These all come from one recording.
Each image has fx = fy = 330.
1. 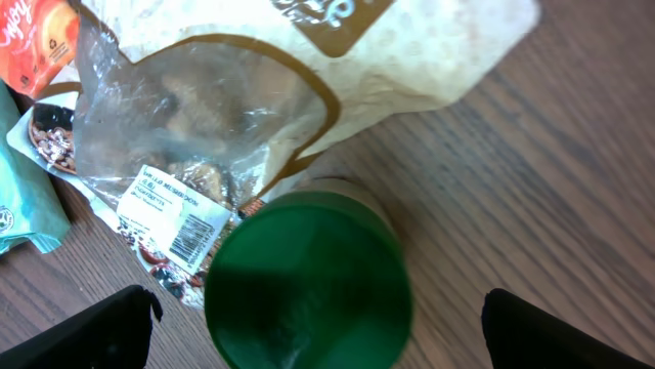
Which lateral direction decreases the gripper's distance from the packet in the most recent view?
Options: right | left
left
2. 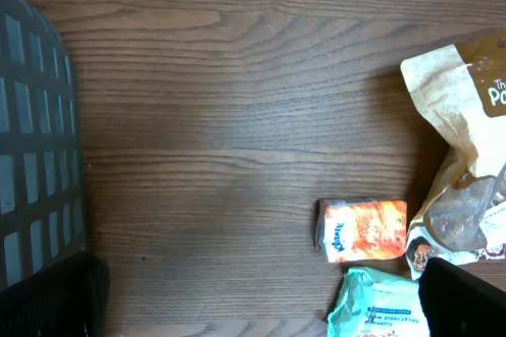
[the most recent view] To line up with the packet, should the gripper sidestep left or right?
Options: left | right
right
